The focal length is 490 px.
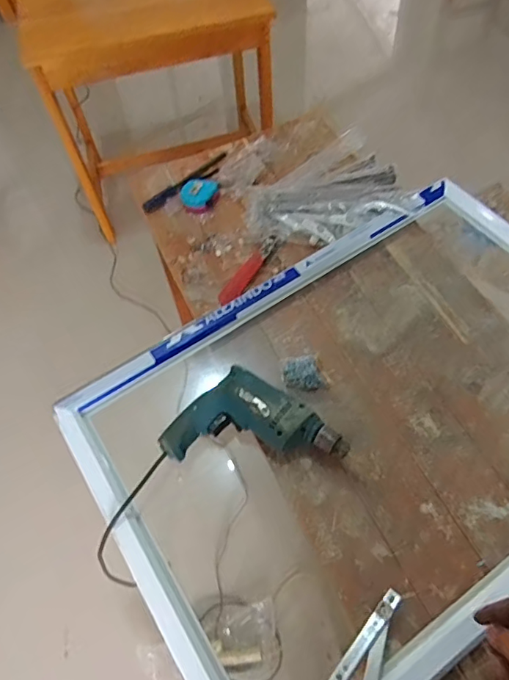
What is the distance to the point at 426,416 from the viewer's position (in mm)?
758

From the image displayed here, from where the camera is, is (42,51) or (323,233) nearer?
(323,233)

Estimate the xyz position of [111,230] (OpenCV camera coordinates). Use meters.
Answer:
(-0.516, -0.392, 1.778)

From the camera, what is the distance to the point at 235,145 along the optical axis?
107.5 centimetres

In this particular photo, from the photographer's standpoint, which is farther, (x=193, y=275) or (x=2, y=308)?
(x=2, y=308)

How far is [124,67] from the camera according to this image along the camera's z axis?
1.334m

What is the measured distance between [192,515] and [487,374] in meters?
0.902

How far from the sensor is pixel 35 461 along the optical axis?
1924 millimetres

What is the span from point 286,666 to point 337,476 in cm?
68.9

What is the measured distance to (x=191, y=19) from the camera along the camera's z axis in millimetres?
1368

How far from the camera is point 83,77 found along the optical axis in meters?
1.348

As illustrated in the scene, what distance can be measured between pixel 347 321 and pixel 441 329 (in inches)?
6.09

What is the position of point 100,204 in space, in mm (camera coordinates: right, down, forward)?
(-528, -465, 1700)

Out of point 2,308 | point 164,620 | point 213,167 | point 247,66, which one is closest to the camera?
point 164,620

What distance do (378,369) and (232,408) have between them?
10.00 inches

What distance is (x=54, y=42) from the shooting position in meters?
1.290

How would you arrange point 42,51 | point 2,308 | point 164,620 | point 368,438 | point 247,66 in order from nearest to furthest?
point 164,620 < point 368,438 < point 42,51 < point 247,66 < point 2,308

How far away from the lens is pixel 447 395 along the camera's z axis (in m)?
0.769

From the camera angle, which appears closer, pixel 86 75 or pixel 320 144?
pixel 320 144

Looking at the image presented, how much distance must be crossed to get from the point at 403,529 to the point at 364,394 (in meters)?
0.203

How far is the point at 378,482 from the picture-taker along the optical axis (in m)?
0.714

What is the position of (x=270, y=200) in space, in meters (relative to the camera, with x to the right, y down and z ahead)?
(0.030, -0.267, 0.950)

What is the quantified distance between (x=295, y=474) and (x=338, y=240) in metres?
0.424
